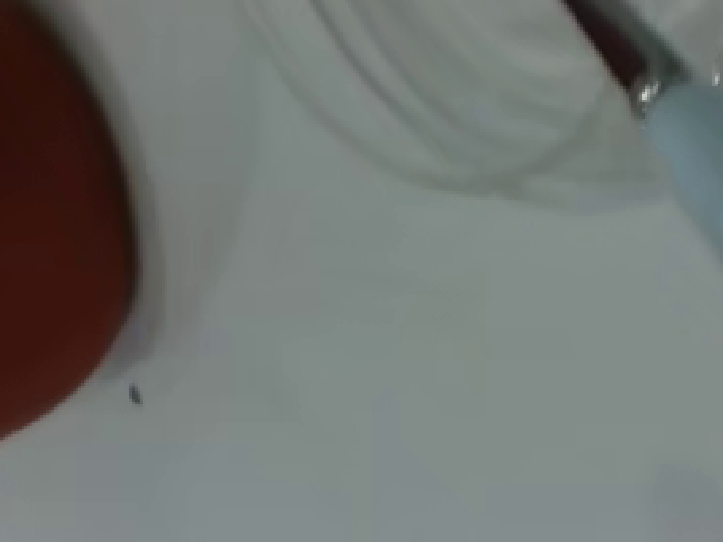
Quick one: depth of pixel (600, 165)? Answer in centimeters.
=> 20.5 centimeters or so.
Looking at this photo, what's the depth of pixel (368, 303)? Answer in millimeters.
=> 252 millimeters from the camera.
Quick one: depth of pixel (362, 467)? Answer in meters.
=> Close to 0.269 meters.
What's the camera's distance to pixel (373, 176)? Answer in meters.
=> About 0.240 meters from the camera.
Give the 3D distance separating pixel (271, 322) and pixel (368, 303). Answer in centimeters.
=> ~2.8 centimeters
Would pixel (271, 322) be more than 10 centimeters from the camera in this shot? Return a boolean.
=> True
